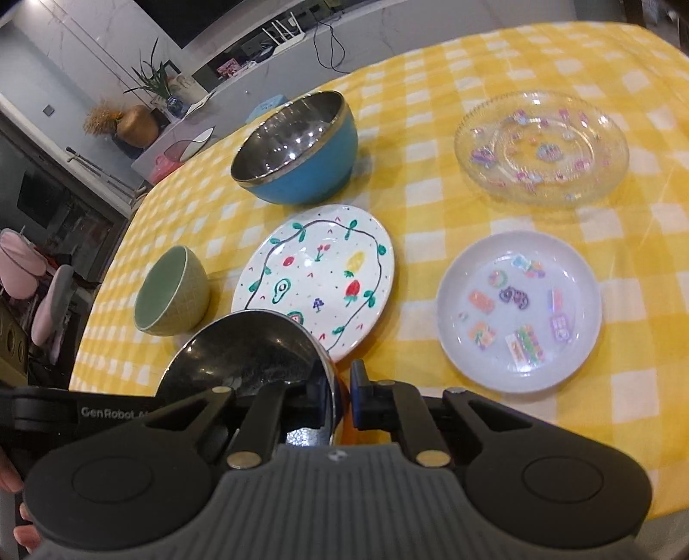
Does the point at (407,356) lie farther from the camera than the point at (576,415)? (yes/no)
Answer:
yes
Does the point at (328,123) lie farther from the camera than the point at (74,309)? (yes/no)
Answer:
no
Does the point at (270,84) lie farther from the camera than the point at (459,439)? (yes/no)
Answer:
yes
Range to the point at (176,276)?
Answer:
~32.5 centimeters
